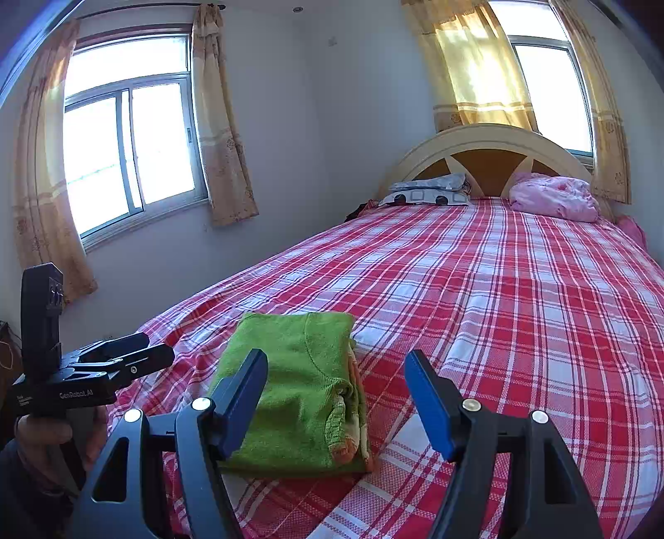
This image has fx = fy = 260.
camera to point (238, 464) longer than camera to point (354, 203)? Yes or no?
No
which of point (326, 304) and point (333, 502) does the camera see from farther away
I think point (326, 304).
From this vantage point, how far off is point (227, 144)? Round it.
Estimated at 1.31 m.
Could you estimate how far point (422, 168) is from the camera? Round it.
About 1.69 m from the camera.
